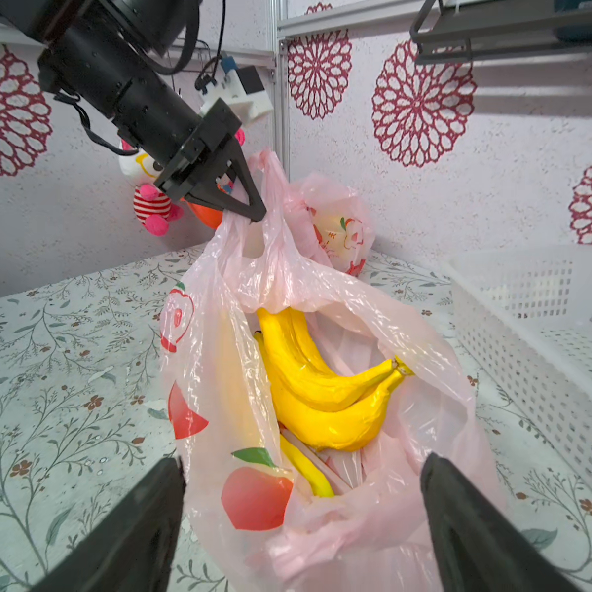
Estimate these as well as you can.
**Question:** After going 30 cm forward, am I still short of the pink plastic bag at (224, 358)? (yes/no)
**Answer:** no

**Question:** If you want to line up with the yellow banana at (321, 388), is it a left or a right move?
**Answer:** I'm going with right.

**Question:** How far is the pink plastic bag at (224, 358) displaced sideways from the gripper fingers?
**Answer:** Should be 6.9 cm left.

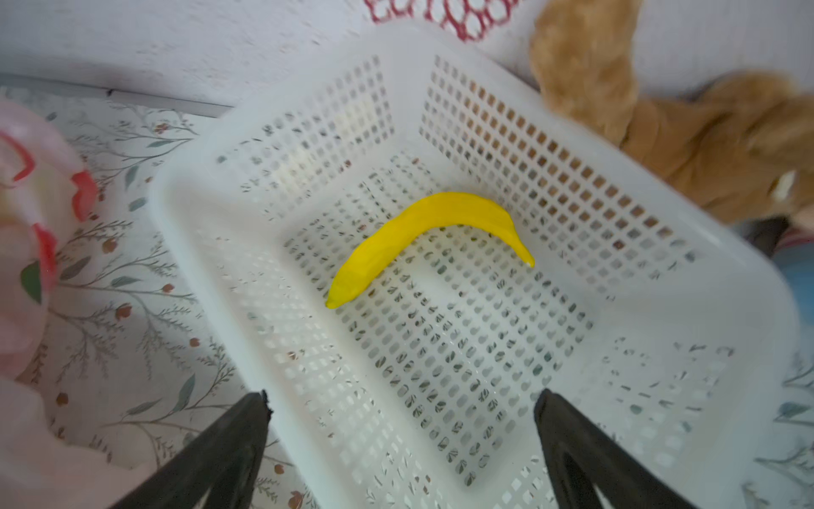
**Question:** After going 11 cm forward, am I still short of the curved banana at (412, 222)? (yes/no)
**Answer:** yes

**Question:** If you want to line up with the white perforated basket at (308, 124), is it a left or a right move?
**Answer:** I'm going with left.

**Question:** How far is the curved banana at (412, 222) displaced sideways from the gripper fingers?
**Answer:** Should be 0.6 cm right.

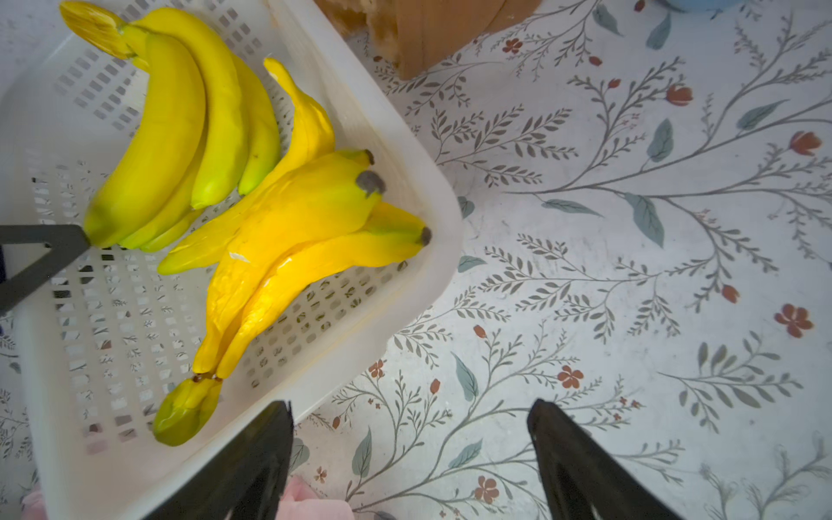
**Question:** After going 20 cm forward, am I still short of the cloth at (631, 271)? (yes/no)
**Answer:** no

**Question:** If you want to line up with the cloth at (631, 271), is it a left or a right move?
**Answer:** I'm going with right.

